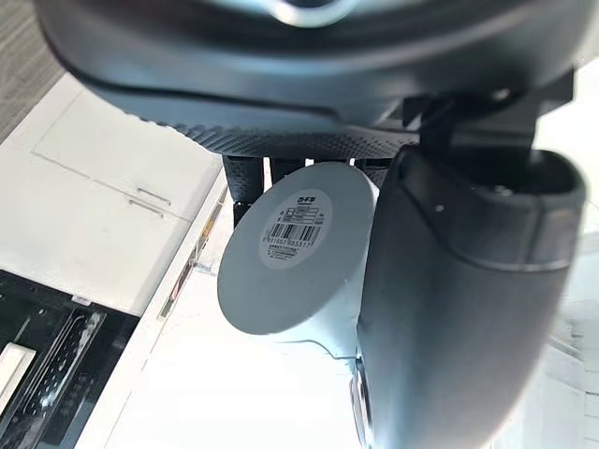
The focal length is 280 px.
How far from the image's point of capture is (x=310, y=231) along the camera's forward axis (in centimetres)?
9.6

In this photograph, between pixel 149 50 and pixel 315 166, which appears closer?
pixel 149 50

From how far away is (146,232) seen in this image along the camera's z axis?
1132 mm

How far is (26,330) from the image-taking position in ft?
3.04

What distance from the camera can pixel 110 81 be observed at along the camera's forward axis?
1.88 inches

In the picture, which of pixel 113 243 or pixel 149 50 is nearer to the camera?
pixel 149 50

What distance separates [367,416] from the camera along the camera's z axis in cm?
7.3

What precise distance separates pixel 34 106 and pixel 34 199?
407 millimetres

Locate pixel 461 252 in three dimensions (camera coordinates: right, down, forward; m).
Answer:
(0.022, 0.002, 0.042)

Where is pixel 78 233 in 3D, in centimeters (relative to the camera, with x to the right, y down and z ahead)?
(-87.7, -2.0, 104.6)

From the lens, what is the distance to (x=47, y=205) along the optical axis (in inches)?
40.55

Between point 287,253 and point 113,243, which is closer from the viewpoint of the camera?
point 287,253

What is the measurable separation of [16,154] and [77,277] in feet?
1.70

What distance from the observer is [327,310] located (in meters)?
0.08

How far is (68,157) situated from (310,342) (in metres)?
1.43

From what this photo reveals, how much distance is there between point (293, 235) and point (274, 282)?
0.059 feet

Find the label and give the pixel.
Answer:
[297,224]

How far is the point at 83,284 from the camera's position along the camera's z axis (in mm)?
1017
